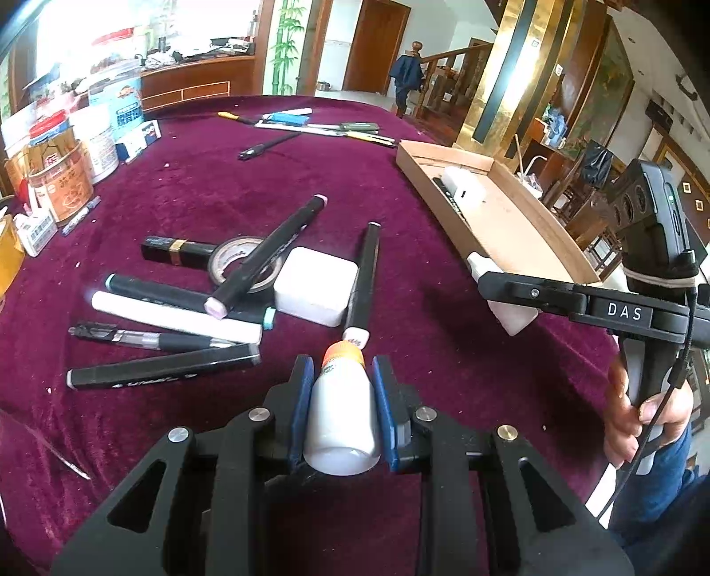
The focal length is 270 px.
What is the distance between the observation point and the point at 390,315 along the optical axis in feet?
0.679

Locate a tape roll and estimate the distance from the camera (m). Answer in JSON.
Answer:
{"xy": [230, 258], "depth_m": 0.196}

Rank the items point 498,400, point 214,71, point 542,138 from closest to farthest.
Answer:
point 498,400
point 214,71
point 542,138

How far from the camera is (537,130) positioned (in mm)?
1498

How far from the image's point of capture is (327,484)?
12.5 centimetres

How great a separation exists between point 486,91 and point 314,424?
2.422 metres

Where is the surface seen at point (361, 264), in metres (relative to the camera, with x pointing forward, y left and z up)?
(0.202, -0.016, 0.020)

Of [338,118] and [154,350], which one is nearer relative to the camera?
[154,350]

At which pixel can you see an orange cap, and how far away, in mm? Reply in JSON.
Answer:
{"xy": [344, 352], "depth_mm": 123}

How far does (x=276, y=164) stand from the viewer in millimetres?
323

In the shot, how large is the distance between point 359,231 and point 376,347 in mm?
124

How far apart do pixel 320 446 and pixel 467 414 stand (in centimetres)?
13.4

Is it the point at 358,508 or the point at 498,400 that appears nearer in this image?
the point at 358,508

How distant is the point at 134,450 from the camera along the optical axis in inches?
4.20

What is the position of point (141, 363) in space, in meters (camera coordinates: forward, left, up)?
(0.130, 0.120, -0.044)

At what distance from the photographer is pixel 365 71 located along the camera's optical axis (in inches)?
141.64

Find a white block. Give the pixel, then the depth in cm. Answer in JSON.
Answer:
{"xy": [314, 286], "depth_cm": 18.0}

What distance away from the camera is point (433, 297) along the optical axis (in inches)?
8.94

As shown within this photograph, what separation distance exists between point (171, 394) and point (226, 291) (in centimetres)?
7.4

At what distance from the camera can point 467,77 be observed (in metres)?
2.475
